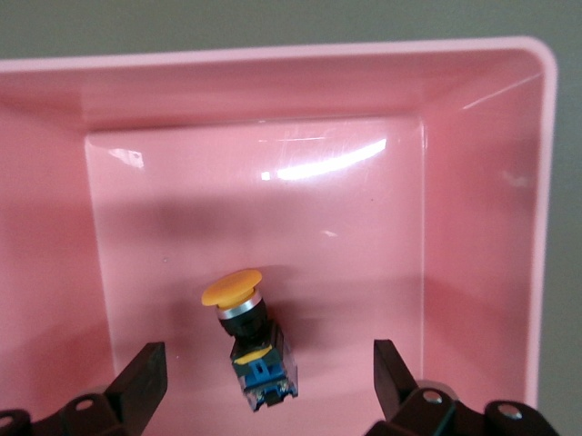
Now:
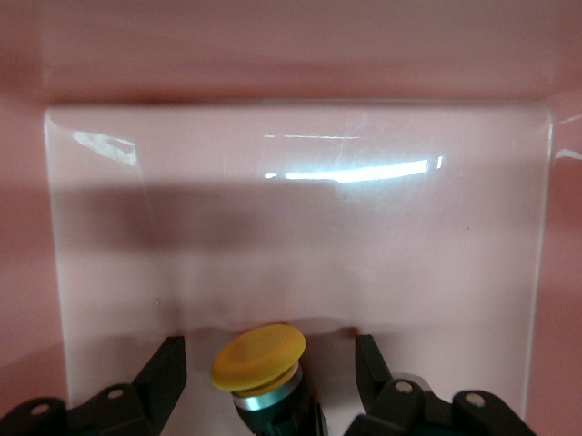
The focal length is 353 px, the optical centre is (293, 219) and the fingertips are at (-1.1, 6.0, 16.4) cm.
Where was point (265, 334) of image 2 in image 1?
[236, 275]
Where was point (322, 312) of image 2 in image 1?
[276, 262]
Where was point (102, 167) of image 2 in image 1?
[125, 173]
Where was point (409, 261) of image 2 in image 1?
[333, 224]
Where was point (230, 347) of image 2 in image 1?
[214, 284]
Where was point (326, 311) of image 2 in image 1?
[279, 261]
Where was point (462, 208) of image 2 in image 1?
[367, 186]
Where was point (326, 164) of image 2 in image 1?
[272, 162]
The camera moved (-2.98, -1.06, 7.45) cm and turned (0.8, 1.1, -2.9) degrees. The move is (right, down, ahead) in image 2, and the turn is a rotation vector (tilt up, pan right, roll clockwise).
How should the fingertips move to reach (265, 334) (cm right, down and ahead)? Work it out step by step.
In image 1: (236, 275)
Lens distortion: small
Without the rotation = (236, 275) rotated by (-0.8, -1.1, 2.9) degrees = (226, 277)
Parallax in y = 277 - 334 = -57 px
Pixels from centre = 277 - 219 = 58 px
Depth = (focal length · move down - pixels from centre · move ahead) / parallax = (353 · (-1.06) - 58 · 7.45) / (-57) = (-374.18 - 432.1) / (-57) = -806.28 / (-57) = 14.1 cm
Right of the camera = (x - centre x) · depth / focal length = (265 - 293) · 14.1 / 353 = -1.1 cm
Down from the camera = (y - centre y) · depth / focal length = (334 - 219) · 14.1 / 353 = 4.6 cm
From the fingertips = (right, down, depth) - fingertips = (-1.1, 4.6, 14.1) - (-1.1, 6.0, 16.4) = (0.0, -1.4, -2.3) cm
Between the fingers? maybe
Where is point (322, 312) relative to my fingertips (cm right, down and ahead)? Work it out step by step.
In image 1: (276, 262)
Lens distortion: small
Without the rotation = (276, 262) rotated by (-0.8, -1.1, 2.9) degrees = (267, 266)
Parallax in x = 267 - 322 = -55 px
Pixels from centre = 267 - 293 = -26 px
Depth = (focal length · move right - pixels from centre · move ahead) / parallax = (353 · (-2.98) - (-26) · 7.45) / (-55) = (-1051.94 - (-193.7)) / (-55) = -858.24 / (-55) = 15.6 cm
Right of the camera = (x - centre x) · depth / focal length = (322 - 293) · 15.6 / 353 = 1.3 cm
Down from the camera = (y - centre y) · depth / focal length = (312 - 219) · 15.6 / 353 = 4.1 cm
From the fingertips = (right, down, depth) - fingertips = (1.3, 4.1, 15.6) - (-1.1, 6.0, 16.4) = (2.4, -1.9, -0.8) cm
Between the fingers? no
